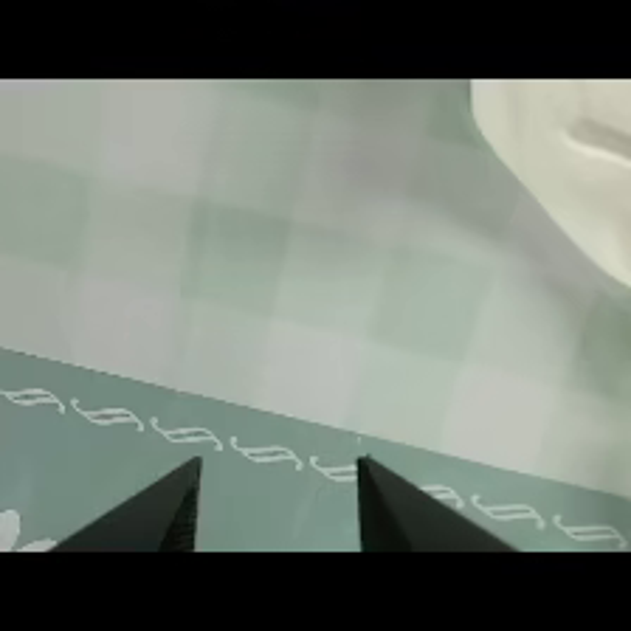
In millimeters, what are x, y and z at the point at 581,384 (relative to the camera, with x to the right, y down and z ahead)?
(123, 13, 259)

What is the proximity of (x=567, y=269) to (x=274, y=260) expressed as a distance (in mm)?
113

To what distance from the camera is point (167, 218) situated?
258 mm

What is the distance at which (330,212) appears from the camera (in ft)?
0.825

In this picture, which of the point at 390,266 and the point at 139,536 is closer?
the point at 139,536

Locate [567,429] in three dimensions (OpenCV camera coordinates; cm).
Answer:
(12.0, 3.2, 26.4)

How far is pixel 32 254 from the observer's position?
0.266 metres

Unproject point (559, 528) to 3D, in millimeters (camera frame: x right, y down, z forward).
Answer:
(122, 75, 276)

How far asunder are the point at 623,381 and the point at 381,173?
4.97 inches

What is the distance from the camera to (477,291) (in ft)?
0.833

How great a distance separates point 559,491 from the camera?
0.272 meters

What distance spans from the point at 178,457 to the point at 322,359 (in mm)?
78

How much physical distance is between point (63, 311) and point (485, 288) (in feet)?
0.567

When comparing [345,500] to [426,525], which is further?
[345,500]

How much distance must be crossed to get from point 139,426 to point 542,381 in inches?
6.68

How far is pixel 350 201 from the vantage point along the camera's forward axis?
0.820ft

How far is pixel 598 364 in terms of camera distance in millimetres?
256

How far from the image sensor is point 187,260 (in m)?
0.262

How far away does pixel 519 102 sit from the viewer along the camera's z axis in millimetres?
235

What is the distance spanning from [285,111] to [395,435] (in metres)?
0.138

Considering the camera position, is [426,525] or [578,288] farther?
[578,288]
